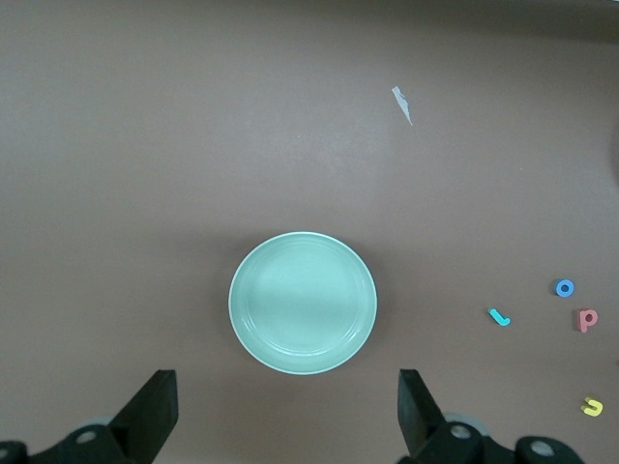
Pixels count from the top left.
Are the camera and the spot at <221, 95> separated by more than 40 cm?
yes
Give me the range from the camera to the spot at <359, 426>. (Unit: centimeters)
55.4 cm
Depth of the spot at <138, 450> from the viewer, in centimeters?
11.8 cm
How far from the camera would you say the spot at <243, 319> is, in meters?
0.514 m
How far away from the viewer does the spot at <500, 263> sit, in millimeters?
522 mm
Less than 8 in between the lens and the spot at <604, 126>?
no
